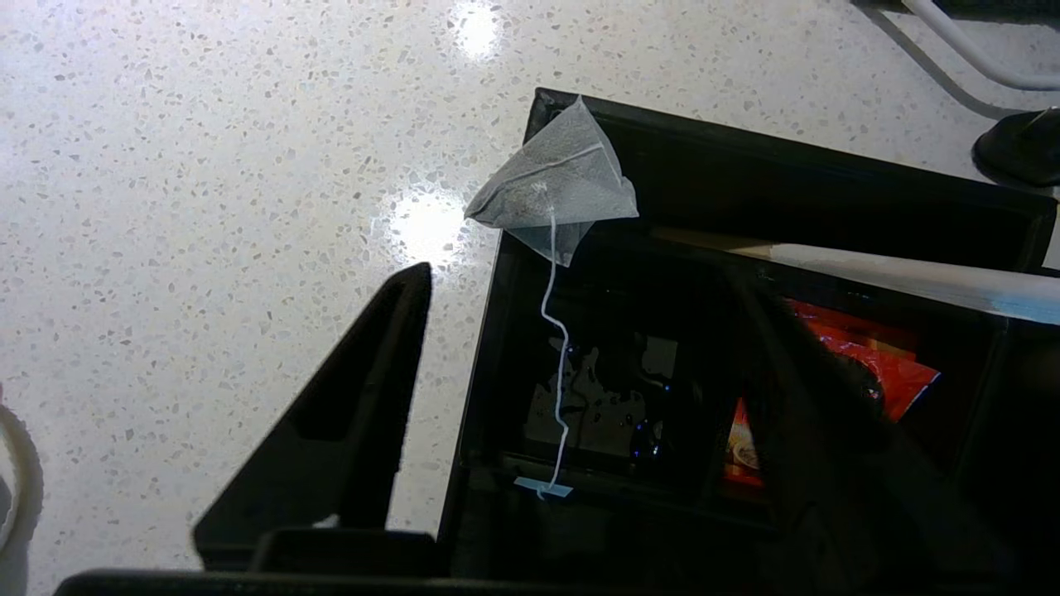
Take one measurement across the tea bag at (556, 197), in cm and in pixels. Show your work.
Actual size ≈ 3.0 cm
Edge pixels: (517, 151), (586, 232)
Size in the image = sqrt((586 - 517)^2 + (232 - 151)^2) = 106 px
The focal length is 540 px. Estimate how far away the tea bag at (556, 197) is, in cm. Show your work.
Distance = focal length * actual size / size in the image = 540 * 3.0 / 106 = 15.3 cm
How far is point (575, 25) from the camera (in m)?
0.266
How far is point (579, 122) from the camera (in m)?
0.151
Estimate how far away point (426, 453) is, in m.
0.233
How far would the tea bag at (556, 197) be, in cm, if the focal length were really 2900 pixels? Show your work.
Distance = focal length * actual size / size in the image = 2900 * 3.0 / 106 = 82.1 cm
